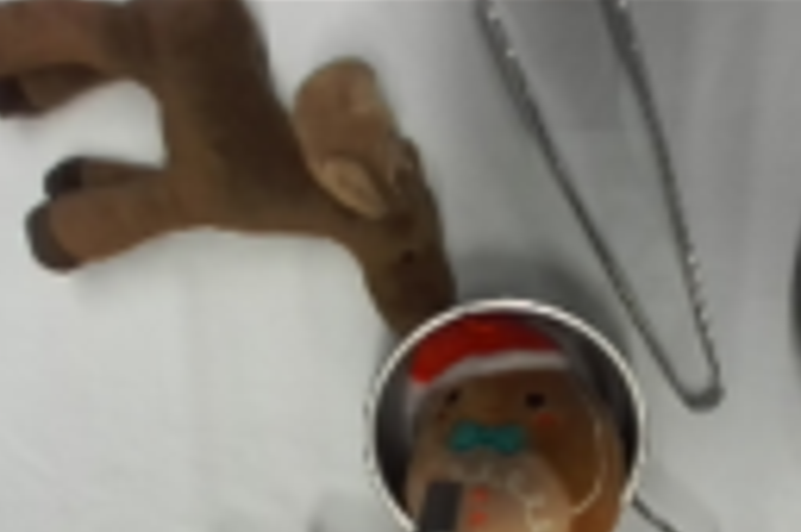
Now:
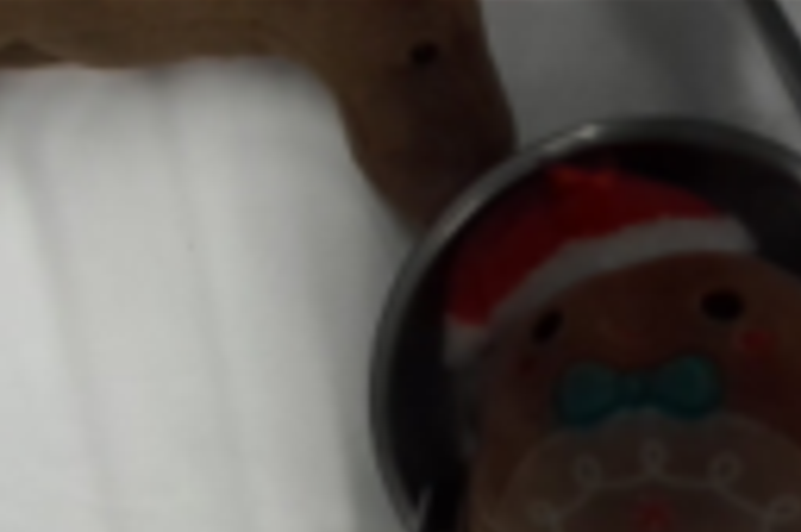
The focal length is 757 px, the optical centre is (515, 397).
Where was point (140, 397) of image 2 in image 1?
[230, 399]
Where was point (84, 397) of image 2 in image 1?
[197, 396]
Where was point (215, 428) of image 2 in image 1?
[271, 421]
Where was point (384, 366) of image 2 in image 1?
[374, 404]
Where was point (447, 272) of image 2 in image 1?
[410, 360]
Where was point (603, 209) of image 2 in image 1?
[487, 342]
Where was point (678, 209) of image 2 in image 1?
[525, 344]
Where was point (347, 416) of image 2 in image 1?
[348, 422]
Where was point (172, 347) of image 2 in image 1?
[252, 373]
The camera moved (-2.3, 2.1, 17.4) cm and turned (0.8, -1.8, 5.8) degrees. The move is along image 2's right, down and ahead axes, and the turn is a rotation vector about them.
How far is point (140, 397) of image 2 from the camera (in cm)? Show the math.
In image 1: (230, 399)
Lens distortion: small
Corrected for the turn = (230, 399) rotated by (-0.8, 1.8, -5.8) degrees = (259, 437)
Shift in x = 259 − 140 = 119 px
Pixels from centre = 259 − 515 = -256 px
Depth = (focal length × move right − pixels from centre × move ahead) / shift = (757 × (-2.3) − (-256) × 17.4) / 119 = (-1741.1 − (-4454.4)) / 119 = 2713.3 / 119 = 22.8 cm
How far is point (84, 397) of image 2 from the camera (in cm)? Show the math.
In image 1: (197, 396)
Lens distortion: small
Corrected for the turn = (197, 396) rotated by (-0.8, 1.8, -5.8) degrees = (227, 437)
Shift in x = 227 − 84 = 143 px
Pixels from centre = 227 − 515 = -288 px
Depth = (focal length × move right − pixels from centre × move ahead) / shift = (757 × (-2.3) − (-288) × 17.4) / 143 = (-1741.1 − (-5011.2)) / 143 = 3270.1 / 143 = 22.9 cm
